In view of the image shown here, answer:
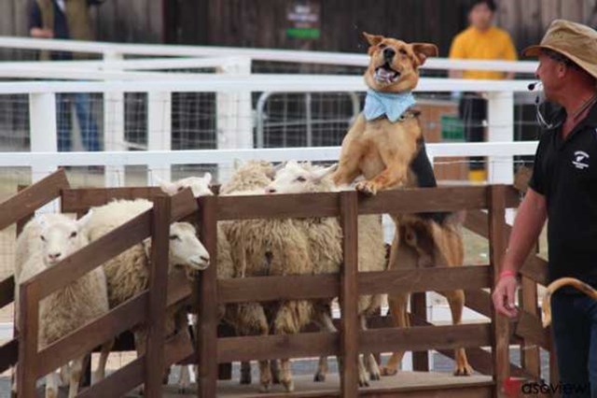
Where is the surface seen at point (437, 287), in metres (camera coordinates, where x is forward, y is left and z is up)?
(17.05, -0.68, -0.44)

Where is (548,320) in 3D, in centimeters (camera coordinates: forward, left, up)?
(1507, -109, -53)

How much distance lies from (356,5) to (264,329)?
101ft

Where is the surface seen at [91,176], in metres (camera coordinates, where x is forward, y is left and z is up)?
(29.36, 1.76, 0.19)

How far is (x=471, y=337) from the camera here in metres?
17.3

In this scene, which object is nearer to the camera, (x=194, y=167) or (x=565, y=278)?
(x=565, y=278)

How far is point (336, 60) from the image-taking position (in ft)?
114

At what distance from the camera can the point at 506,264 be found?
13.9 metres

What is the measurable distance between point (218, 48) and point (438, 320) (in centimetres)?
2117

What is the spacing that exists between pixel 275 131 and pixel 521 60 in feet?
34.7

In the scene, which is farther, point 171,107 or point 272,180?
point 171,107

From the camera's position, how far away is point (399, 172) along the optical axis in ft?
58.1

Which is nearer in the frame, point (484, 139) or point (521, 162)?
point (521, 162)

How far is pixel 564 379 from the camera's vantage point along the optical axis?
13648mm

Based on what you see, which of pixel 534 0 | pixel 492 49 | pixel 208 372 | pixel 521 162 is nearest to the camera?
pixel 208 372

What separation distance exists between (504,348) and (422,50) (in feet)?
6.30

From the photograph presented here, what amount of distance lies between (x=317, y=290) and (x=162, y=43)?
30.2 metres

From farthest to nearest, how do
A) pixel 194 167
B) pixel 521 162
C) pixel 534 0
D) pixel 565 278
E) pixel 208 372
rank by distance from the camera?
pixel 534 0, pixel 194 167, pixel 521 162, pixel 208 372, pixel 565 278

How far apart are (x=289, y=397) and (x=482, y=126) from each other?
13.5 m

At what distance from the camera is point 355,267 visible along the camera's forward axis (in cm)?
1661

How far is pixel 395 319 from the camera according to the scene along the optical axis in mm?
18172

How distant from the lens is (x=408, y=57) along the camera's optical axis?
59.6 feet

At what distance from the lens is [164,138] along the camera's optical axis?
96.6 feet
